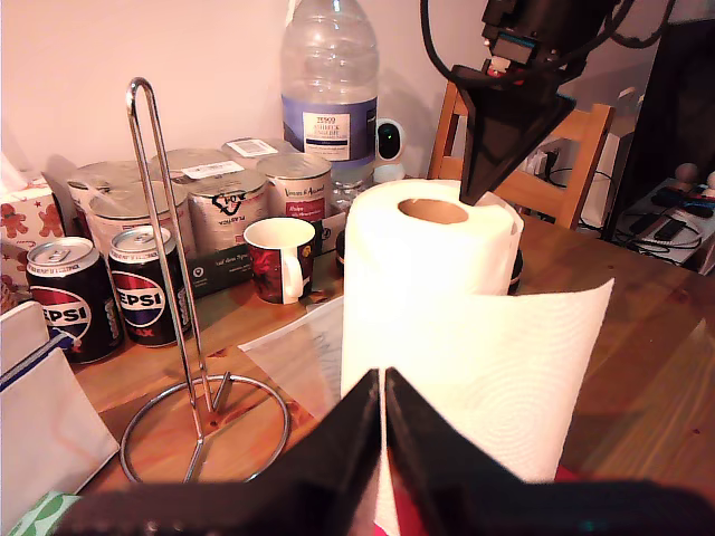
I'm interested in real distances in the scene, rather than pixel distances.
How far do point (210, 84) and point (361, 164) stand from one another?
0.253 meters

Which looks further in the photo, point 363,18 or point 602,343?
point 363,18

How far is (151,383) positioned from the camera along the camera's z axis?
48.4 centimetres

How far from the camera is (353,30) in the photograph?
74.0 centimetres

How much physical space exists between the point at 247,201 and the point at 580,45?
41.2 centimetres

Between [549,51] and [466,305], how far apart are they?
0.154 m

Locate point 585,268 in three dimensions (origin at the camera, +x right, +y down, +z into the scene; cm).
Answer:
(30.1, -0.8, 69.2)

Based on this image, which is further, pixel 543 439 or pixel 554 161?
pixel 554 161

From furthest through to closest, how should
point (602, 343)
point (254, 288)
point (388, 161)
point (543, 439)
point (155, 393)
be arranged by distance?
1. point (388, 161)
2. point (254, 288)
3. point (602, 343)
4. point (155, 393)
5. point (543, 439)

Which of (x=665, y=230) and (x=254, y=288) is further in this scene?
(x=665, y=230)

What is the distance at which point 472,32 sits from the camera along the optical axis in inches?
41.71

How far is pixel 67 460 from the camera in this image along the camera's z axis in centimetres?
36.8

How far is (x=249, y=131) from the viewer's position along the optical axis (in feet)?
2.641

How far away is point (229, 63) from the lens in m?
0.740

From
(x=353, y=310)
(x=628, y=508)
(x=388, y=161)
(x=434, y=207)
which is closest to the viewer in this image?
(x=628, y=508)

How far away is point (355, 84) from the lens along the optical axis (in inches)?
30.00

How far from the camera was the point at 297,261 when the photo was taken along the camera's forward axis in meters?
0.569

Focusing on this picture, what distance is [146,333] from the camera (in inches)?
20.20

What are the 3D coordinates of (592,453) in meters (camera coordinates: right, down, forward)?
(0.188, 0.149, 0.421)

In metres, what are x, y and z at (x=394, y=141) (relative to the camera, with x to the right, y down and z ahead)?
(0.053, -0.236, 0.896)

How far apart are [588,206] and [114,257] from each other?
1.404 metres

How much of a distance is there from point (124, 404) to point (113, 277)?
0.122 metres

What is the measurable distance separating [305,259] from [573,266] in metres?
0.374
